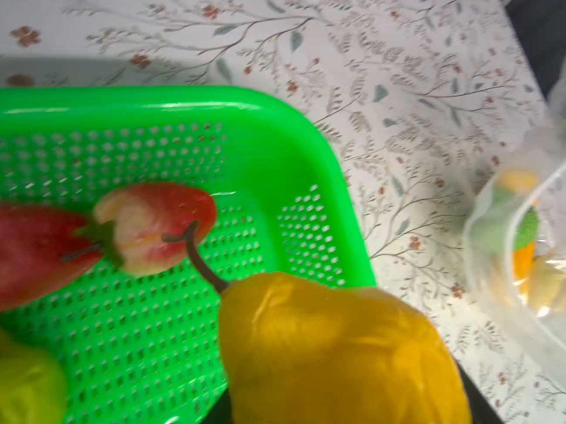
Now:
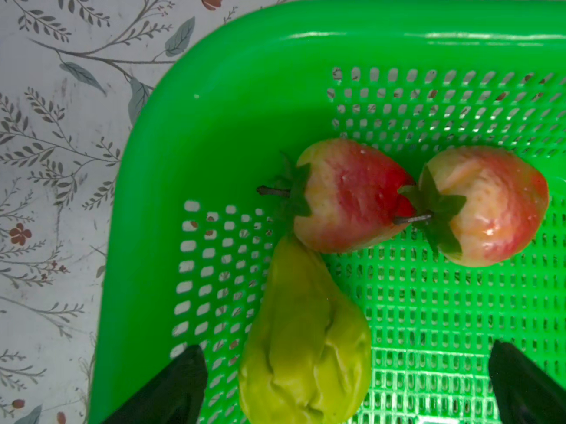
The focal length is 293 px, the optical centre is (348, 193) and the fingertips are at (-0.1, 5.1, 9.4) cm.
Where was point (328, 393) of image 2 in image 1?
out of view
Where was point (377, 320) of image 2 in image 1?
[90, 359]
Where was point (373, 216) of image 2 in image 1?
[36, 262]
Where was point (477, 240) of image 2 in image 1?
[134, 249]
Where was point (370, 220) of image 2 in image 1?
[33, 266]
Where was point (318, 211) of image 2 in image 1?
out of view
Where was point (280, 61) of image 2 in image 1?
out of view
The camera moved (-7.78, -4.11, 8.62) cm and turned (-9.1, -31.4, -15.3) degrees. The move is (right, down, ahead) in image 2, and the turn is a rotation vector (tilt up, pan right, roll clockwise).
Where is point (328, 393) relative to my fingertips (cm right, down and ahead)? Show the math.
In image 1: out of view, so can't triangulate
Depth by eye ≈ 12.7 cm
Right of the camera ≈ -0.9 cm
Down from the camera ≈ 8.1 cm
From the fingertips = (right, down, depth) - fingertips = (-0.9, 8.1, 12.7) - (-0.1, 5.1, 9.4) = (-0.8, 3.0, 3.3) cm
If I closed now, would that point be between the fingertips? no
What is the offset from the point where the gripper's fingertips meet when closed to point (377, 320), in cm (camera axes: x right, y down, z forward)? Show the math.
In image 1: (90, 359)
Lens distortion: small
Without the rotation = (90, 359) rotated by (9.1, 31.4, 15.3) degrees = (284, 236)
Parallax in x = 284 - 377 = -93 px
Pixels from centre = 284 - 348 = -64 px
Depth = (focal length * move right - pixels from centre * move ahead) / parallax = (293 * (-7.78) - (-64) * 8.62) / (-93) = (-2279.54 - (-551.68)) / (-93) = -1727.86 / (-93) = 18.6 cm
Right of the camera ≈ 1.9 cm
Down from the camera ≈ 7.5 cm
From the fingertips = (right, down, depth) - fingertips = (1.9, 7.5, 18.6) - (-0.1, 5.1, 9.4) = (2.0, 2.4, 9.2) cm
If I closed now, would that point be between the fingertips? no
